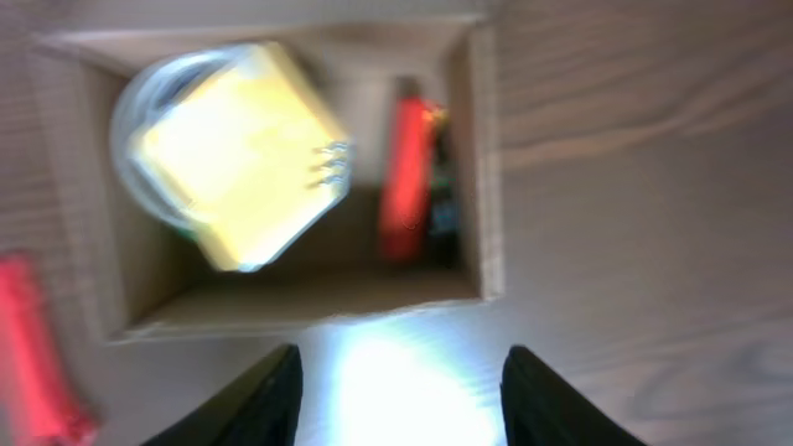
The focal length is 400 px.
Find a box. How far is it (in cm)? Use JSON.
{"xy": [364, 43], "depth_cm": 21.6}
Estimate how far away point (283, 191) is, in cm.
18.2
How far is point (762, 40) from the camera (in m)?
0.291
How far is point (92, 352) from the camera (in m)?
0.291
